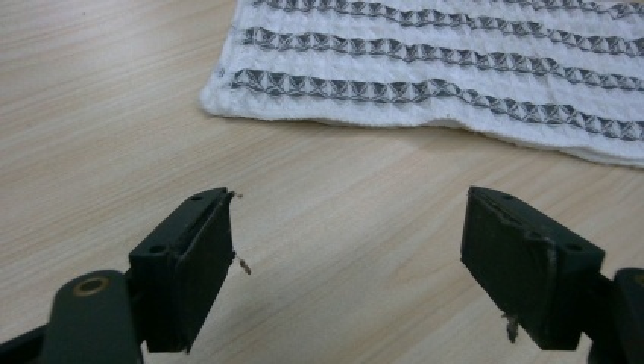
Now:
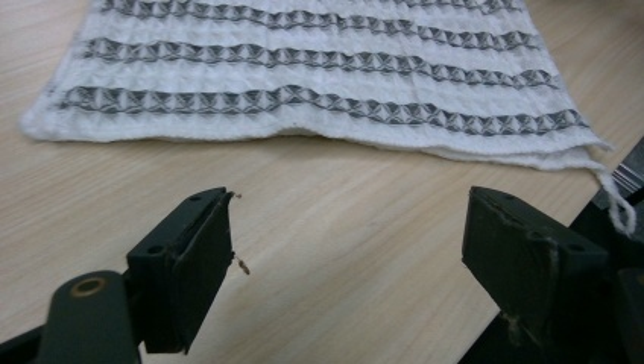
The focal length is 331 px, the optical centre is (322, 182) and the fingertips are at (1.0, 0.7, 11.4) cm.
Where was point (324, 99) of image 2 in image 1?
[465, 94]
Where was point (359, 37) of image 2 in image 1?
[489, 37]
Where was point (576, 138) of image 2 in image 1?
out of view
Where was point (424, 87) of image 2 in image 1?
[560, 88]
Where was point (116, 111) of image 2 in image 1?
[279, 93]
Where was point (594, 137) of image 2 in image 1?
out of view
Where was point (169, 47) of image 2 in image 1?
[317, 38]
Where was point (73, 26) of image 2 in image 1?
[230, 16]
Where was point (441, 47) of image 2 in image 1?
[571, 51]
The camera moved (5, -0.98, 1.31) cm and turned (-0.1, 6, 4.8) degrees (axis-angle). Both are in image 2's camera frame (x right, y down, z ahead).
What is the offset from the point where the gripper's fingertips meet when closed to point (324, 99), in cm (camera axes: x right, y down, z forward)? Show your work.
Match in image 1: (465, 94)
Lens distortion: small
Without the rotation = (465, 94) rotated by (0.1, -6, -4.8) degrees = (418, 87)
Shift in x = 418 − 324 = 94 px
Pixels from centre = 418 − 322 = 96 px
Depth = (focal length × move right − pixels from centre × move ahead) / shift = (331 × 5 − 96 × 1.31) / 94 = (1655 − 125.76) / 94 = 1529.24 / 94 = 16.3 cm
Right of the camera = (x − centre x) × depth / focal length = (324 − 322) × 16.3 / 331 = 0.1 cm
Down from the camera = (y − centre y) × depth / focal length = (99 − 182) × 16.3 / 331 = -4.1 cm
Offset = (right, down, depth) − fingertips = (0.1, -4.1, 16.3) − (1.0, 0.7, 11.4) = (-0.9, -4.8, 4.9) cm
Between the fingers? no
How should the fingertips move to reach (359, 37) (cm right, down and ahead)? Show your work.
Match in image 1: (489, 37)
Lens distortion: small
Without the rotation = (489, 37) rotated by (0.1, -6, -4.8) degrees = (436, 31)
Shift in x = 436 − 359 = 77 px
Pixels from centre = 436 − 322 = 114 px
Depth = (focal length × move right − pixels from centre × move ahead) / shift = (331 × 5 − 114 × 1.31) / 77 = (1655 − 149.34) / 77 = 1505.66 / 77 = 19.6 cm
Right of the camera = (x − centre x) × depth / focal length = (359 − 322) × 19.6 / 331 = 2.2 cm
Down from the camera = (y − centre y) × depth / focal length = (37 − 182) × 19.6 / 331 = -8.6 cm
Offset = (right, down, depth) − fingertips = (2.2, -8.6, 19.6) − (1.0, 0.7, 11.4) = (1.2, -9.3, 8.2) cm
Between the fingers? no
